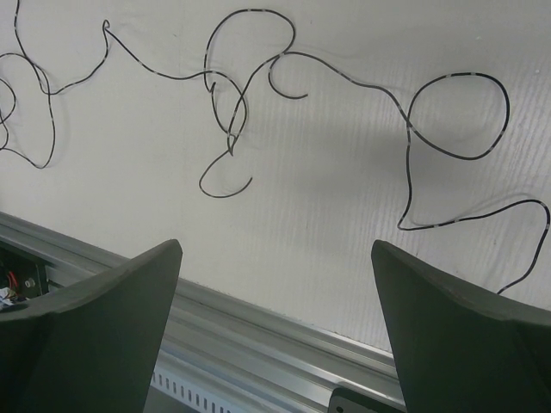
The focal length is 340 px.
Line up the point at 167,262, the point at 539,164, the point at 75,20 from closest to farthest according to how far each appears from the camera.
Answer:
the point at 167,262 < the point at 539,164 < the point at 75,20

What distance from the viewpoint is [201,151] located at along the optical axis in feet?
0.945

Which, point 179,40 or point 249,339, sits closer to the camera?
point 179,40

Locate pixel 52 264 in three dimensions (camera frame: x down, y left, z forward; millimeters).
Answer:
(71, 296, 441)

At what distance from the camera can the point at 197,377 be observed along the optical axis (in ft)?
1.203

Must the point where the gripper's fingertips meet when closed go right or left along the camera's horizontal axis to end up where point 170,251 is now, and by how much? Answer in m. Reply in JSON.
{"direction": "left", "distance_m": 0.042}

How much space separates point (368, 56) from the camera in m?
0.212

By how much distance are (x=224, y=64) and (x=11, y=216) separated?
1.322 feet

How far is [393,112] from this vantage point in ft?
0.702

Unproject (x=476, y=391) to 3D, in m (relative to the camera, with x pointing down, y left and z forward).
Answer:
(0.040, -0.044, 0.073)

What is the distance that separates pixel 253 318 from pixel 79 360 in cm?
24.6

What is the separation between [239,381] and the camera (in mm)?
339

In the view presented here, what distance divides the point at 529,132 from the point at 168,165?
271mm

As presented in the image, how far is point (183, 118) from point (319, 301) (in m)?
0.192

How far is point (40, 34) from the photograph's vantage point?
34.1 centimetres

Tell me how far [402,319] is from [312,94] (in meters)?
0.170

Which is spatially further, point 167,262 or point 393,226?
point 393,226

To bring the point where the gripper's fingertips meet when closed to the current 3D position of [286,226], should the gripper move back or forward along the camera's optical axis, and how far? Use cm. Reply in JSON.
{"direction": "forward", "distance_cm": 12.1}

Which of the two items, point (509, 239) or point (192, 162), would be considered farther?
point (192, 162)

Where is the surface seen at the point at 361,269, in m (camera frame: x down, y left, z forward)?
(0.044, -0.063, 0.251)

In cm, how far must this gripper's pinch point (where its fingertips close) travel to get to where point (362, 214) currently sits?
11.1

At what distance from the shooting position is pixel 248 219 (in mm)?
285

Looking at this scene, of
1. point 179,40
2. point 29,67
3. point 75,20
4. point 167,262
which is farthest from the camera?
point 29,67

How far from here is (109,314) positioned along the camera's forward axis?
0.292ft

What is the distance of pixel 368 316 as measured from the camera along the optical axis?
0.258 metres

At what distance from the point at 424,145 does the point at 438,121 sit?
1.6cm

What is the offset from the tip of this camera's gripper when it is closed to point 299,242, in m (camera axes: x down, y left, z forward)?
(0.007, -0.020, 0.119)
